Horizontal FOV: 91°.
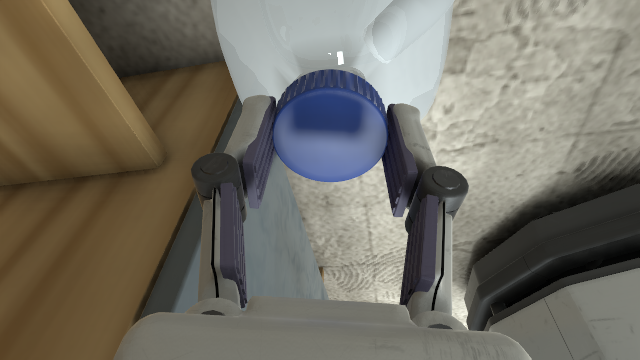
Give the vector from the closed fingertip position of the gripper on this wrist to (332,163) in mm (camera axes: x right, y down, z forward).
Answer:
(2, 9, 9)

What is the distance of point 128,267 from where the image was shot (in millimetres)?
180

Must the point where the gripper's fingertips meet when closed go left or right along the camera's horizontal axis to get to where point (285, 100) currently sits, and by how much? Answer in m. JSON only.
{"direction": "left", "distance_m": 0.018}

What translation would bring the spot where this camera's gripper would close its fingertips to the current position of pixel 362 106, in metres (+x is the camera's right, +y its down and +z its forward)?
(0.012, -0.012, -0.012)

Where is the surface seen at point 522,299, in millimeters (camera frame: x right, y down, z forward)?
(342, 202, 536)

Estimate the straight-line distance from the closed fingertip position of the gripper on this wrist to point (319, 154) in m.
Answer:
0.009

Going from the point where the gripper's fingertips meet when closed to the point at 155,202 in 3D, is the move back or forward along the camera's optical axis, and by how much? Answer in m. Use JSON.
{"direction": "forward", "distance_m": 0.082}

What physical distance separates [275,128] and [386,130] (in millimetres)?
46

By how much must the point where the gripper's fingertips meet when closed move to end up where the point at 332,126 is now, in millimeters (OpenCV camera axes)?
(1, -5, -5)

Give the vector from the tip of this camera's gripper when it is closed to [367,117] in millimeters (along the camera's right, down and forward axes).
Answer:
(15, -8, -9)

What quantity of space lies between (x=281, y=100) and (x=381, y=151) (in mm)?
48

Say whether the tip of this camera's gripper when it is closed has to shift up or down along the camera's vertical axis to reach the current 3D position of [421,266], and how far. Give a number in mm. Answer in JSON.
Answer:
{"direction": "down", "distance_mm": 38}

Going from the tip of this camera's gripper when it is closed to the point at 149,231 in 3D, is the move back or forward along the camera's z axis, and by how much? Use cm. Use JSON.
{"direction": "forward", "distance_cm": 6.3}

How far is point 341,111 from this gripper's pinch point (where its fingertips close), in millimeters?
15

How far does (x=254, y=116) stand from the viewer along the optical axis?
0.123 meters

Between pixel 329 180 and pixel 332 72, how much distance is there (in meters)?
0.049

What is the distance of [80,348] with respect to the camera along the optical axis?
5.90 inches

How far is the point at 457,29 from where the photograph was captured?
1.161 ft

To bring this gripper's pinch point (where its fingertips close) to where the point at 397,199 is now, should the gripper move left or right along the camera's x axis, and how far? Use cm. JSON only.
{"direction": "right", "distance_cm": 2.4}

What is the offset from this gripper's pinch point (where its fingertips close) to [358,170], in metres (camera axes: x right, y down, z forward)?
(0.014, 0.012, 0.011)
